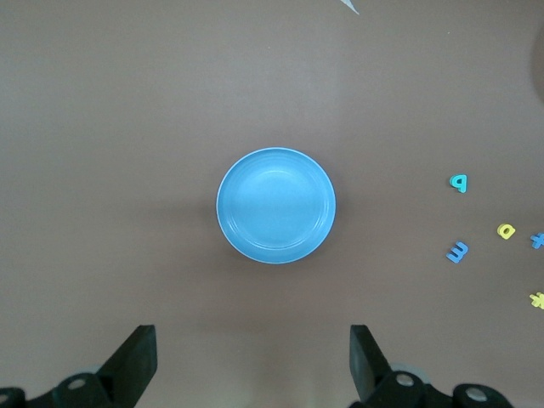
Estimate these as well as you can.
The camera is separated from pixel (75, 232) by 57cm.
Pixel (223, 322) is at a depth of 62cm.
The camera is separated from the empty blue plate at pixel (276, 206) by 57cm.
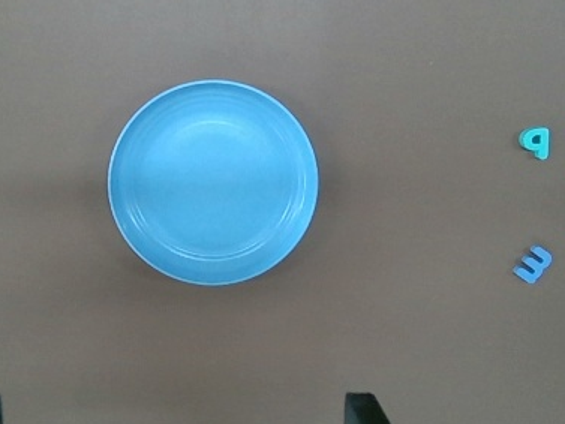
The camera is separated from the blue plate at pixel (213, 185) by 56cm.
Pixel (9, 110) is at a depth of 52cm.
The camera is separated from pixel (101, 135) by 54cm.
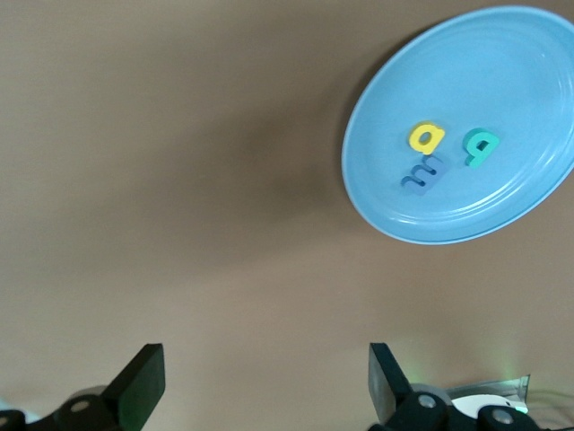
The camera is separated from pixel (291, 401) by 54cm.
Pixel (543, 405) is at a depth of 59cm.
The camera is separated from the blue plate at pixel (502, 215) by 32cm.
